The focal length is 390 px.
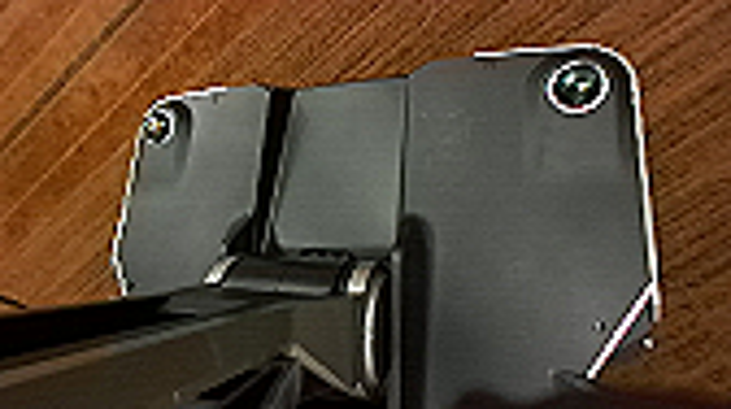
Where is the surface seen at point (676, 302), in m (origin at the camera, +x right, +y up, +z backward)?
(0.457, -0.144, -0.574)

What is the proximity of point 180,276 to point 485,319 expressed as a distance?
37.9 cm

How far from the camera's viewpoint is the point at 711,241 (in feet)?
1.862

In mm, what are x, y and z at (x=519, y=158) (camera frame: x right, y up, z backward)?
(157, 46, -396)

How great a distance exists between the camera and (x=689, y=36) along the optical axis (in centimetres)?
59.4

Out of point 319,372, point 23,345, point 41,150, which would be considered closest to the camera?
point 23,345

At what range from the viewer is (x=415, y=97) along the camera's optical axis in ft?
1.455

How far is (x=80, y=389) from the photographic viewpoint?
12.9 centimetres

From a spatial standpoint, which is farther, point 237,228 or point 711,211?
point 711,211

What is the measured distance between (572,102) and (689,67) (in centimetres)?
36.6

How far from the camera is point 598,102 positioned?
38.0 centimetres

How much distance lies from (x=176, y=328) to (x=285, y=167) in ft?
1.202

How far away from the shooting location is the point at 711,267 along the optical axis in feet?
1.855

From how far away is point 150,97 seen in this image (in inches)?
35.86

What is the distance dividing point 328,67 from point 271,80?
0.125 meters

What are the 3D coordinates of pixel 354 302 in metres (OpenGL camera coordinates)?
(-0.008, -0.081, -0.323)

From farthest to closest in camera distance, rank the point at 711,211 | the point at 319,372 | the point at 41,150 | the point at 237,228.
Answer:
1. the point at 41,150
2. the point at 711,211
3. the point at 237,228
4. the point at 319,372

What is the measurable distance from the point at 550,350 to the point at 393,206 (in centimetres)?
21.1

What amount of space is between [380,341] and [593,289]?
0.200 m

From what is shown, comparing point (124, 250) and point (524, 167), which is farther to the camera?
point (124, 250)

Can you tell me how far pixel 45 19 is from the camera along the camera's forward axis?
41.62 inches

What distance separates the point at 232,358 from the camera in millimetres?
188
